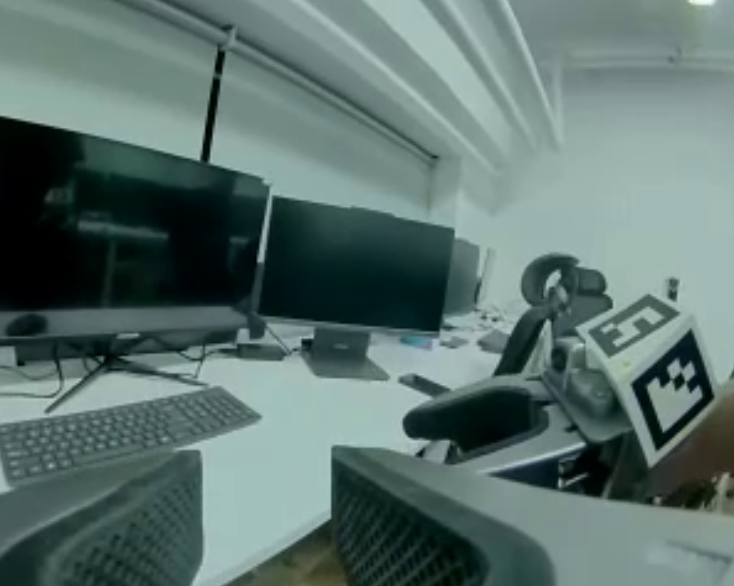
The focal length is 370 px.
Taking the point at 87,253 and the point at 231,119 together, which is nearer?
the point at 87,253

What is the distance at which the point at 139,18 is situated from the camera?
804 mm

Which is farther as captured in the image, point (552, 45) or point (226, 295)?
point (552, 45)

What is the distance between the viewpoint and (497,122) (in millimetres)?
2691

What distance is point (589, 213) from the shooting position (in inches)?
114.37

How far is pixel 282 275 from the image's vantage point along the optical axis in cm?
92.0

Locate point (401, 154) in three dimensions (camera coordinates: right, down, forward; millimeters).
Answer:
(229, -829, 2198)

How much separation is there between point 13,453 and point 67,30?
1042 mm

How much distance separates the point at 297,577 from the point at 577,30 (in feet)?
12.628

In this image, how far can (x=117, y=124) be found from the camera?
0.840 m

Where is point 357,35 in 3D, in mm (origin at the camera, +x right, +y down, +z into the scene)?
(4, -1071, 1375)

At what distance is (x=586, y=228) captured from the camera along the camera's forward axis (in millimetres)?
2915

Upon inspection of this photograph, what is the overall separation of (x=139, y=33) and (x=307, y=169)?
2.850 feet

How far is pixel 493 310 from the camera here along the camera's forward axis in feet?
9.294

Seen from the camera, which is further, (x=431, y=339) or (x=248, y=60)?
(x=431, y=339)

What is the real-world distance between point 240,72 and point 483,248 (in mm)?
2364

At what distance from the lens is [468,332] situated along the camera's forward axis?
188.7 centimetres

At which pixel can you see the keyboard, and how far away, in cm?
[124,428], 46.8 cm
